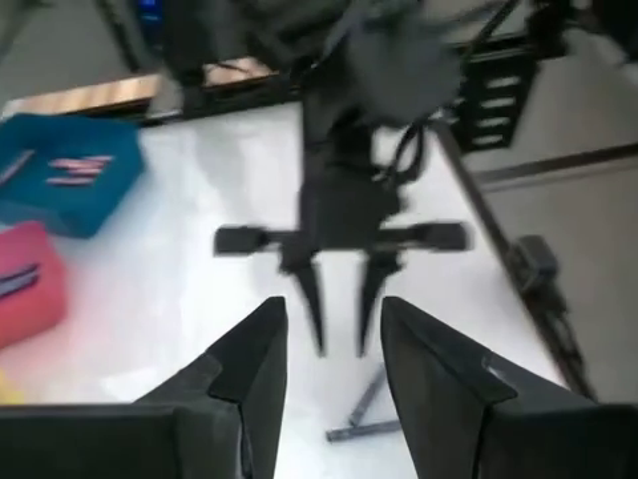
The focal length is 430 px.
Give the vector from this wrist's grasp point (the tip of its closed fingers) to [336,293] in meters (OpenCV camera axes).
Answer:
(0.017, 0.045, 0.411)

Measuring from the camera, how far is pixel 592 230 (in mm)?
1655

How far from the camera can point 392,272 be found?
354 millimetres

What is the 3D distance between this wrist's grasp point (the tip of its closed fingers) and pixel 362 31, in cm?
21.6

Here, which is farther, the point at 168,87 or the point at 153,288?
the point at 168,87

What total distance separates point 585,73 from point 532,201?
1096 mm

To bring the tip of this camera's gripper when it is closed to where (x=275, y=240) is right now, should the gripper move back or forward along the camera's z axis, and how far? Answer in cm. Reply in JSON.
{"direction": "forward", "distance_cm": 23.8}

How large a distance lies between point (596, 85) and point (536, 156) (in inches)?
28.05

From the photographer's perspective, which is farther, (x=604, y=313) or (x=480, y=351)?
(x=604, y=313)

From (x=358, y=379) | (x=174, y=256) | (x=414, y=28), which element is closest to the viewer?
(x=414, y=28)

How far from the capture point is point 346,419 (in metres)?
0.420

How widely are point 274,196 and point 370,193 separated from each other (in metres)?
0.344

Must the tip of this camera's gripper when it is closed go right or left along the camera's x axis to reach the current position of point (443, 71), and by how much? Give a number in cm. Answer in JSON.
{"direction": "right", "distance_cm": 7.6}

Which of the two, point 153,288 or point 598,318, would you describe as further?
point 598,318

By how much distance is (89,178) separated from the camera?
647mm

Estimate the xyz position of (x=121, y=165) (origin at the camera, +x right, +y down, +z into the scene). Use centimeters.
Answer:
(-28.7, -10.7, 60.7)

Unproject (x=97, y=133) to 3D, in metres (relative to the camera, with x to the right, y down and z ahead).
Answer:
(-0.360, -0.172, 0.677)

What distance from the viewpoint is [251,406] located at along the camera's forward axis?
65 millimetres

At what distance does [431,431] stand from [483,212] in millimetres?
540

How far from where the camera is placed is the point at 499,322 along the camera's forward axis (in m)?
0.476

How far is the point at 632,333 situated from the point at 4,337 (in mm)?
1603

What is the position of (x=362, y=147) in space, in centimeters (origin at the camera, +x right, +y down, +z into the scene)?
(3.2, -7.0, 33.2)

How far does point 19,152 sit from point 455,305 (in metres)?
0.725

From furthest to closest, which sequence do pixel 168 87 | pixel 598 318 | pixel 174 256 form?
pixel 598 318, pixel 168 87, pixel 174 256

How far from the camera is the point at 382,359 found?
463mm

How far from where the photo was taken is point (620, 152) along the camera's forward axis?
1951mm

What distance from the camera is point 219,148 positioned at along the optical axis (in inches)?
28.65
